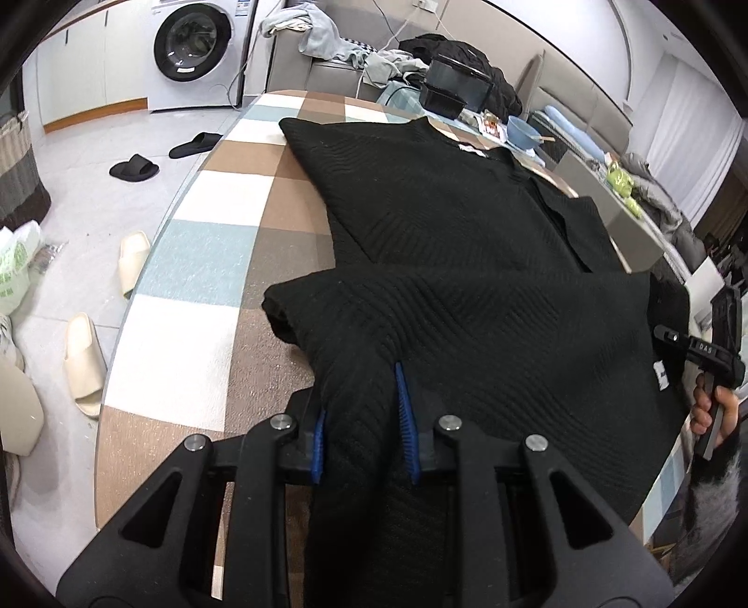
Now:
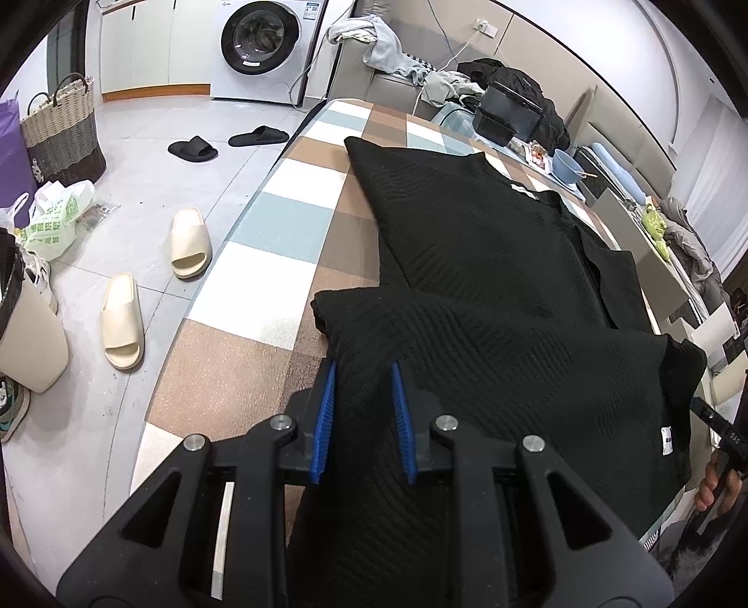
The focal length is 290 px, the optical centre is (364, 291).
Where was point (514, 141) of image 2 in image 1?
[465, 112]
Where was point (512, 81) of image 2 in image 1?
[457, 52]
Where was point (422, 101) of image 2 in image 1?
[365, 83]
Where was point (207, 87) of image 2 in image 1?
[144, 101]
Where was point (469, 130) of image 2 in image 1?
[416, 107]
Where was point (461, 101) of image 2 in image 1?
[405, 79]
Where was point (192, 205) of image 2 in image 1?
[138, 229]
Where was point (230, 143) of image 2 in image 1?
[171, 155]
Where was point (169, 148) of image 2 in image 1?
[111, 172]
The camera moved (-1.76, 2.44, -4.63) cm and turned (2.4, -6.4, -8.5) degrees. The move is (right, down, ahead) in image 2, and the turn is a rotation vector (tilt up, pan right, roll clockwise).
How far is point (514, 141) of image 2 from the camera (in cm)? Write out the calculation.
Match in image 1: (465, 112)
Lens distortion: too large to triangulate
Depth by eye ~ 90.7 cm
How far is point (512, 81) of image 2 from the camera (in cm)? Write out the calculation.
Match in image 1: (457, 52)
Lens distortion: too large to triangulate
Depth by eye ~ 121.9 cm
